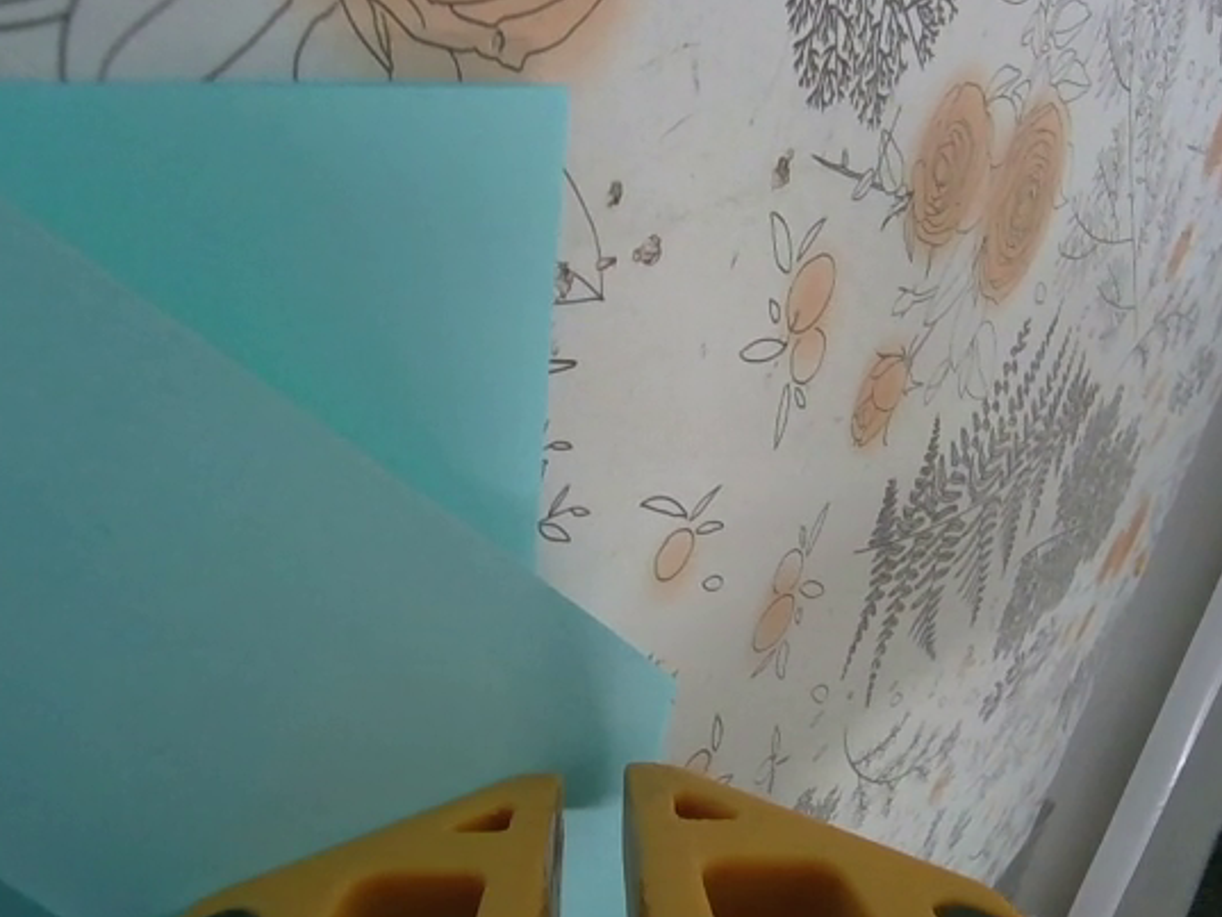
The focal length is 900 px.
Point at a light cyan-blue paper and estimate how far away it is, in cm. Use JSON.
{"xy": [158, 620], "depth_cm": 6.4}
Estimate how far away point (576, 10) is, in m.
0.08
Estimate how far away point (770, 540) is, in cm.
14.7
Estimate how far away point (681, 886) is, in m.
0.07
